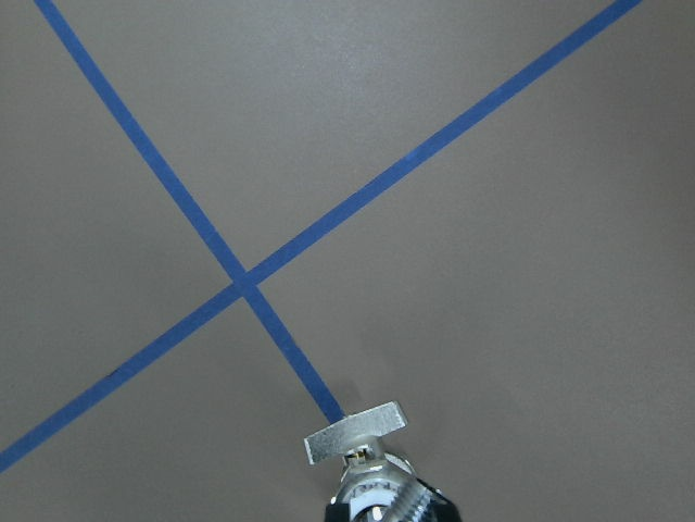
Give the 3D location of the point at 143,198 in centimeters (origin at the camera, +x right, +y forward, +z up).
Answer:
(-12.6, 31.0, 3.8)

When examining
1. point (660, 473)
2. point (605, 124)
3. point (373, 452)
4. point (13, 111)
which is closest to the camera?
point (373, 452)

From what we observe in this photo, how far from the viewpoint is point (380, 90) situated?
308mm

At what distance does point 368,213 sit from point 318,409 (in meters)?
0.12

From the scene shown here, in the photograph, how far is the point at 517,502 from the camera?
0.27m

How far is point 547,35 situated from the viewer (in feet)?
1.00

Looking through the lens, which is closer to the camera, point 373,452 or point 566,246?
point 373,452

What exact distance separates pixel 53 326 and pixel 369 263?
0.640 feet

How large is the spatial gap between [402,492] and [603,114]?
0.797 ft

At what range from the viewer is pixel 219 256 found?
301 mm

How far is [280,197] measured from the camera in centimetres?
30.4

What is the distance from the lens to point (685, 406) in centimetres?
27.0

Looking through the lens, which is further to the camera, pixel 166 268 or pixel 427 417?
pixel 166 268

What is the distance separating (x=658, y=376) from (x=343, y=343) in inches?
6.85

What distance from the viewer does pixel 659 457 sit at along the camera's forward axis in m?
0.27

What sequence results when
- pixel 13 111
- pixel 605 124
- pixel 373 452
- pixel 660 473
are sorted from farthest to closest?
pixel 13 111 > pixel 605 124 > pixel 660 473 > pixel 373 452

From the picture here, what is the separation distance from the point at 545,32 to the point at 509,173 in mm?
93

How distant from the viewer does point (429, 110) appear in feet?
1.00

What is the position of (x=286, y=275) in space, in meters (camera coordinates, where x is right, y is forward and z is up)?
(-0.036, 0.297, -0.010)

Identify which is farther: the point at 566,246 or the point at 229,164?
the point at 229,164

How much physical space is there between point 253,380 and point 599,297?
20.2 centimetres

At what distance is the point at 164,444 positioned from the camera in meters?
0.29

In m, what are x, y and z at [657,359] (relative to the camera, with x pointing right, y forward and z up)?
(0.170, 0.274, -0.055)
